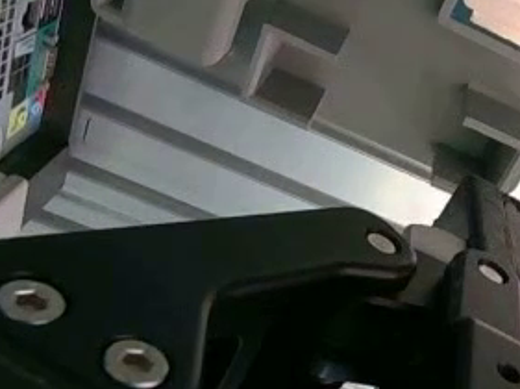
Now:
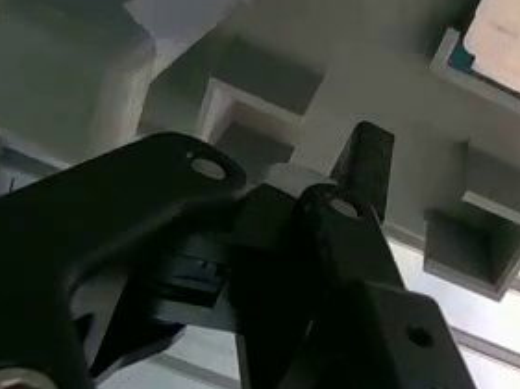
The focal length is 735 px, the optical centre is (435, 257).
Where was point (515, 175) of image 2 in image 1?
[506, 111]
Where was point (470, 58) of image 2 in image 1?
[469, 11]
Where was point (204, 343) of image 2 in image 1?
hidden
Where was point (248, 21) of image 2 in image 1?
out of view
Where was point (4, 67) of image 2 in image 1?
out of view
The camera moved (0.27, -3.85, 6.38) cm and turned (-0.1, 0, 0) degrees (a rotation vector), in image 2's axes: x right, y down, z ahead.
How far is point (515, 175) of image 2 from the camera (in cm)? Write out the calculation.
Same point in image 1: (506, 111)
Lens distortion: small
Without the rotation = (506, 111) rotated by (0.1, 0, 0) degrees = (506, 110)
Shift in y = 110 - 175 = -65 px
Pixels from centre = 110 - 257 = -147 px
Depth = (focal length * move down - pixels from centre * move ahead) / shift = (735 * (-3.85) - (-147) * 6.38) / (-65) = (-2829.75 - (-937.86)) / (-65) = -1891.89 / (-65) = 29.1 cm
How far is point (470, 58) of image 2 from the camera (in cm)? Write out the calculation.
Same point in image 1: (469, 11)
Lens distortion: small
Without the rotation = (469, 11) rotated by (0.1, 0, 0) degrees = (469, 10)
Shift in y = 10 - 58 = -48 px
Pixels from centre = 10 - 257 = -247 px
Depth = (focal length * move down - pixels from centre * move ahead) / shift = (735 * (-3.85) - (-247) * 6.38) / (-48) = (-2829.75 - (-1575.86)) / (-48) = -1253.89 / (-48) = 26.1 cm
